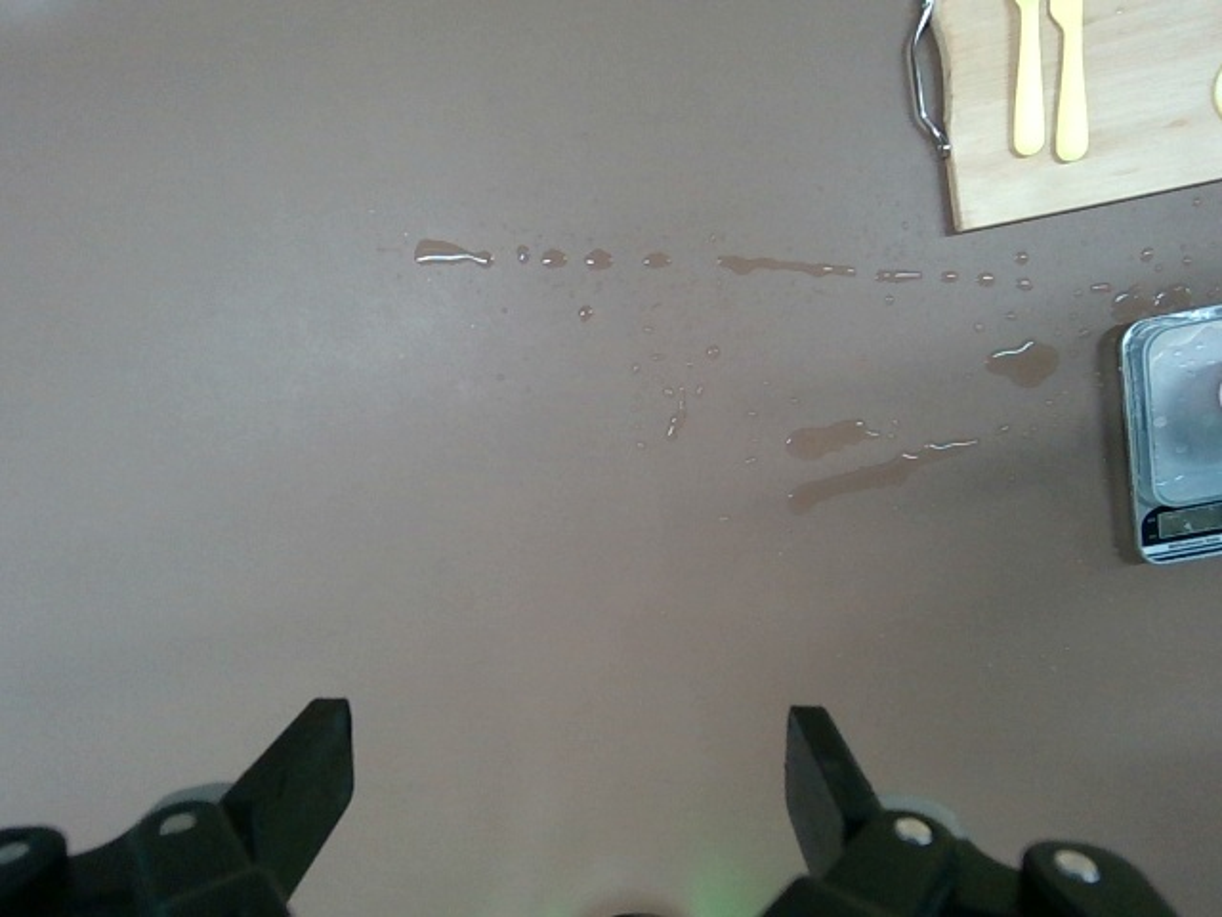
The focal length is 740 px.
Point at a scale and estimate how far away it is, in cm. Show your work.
Position in the image: (1169, 352)
Edge pixels: (1171, 316), (1171, 562)
Span in the image = 562 - 316 = 246 px
True span ≈ 20.3 cm
Depth = focal length * true span / span in the image = 740 * 20.3 / 246 = 61.1 cm
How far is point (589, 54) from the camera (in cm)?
57.2
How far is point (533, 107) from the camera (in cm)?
58.0
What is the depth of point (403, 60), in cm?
57.6
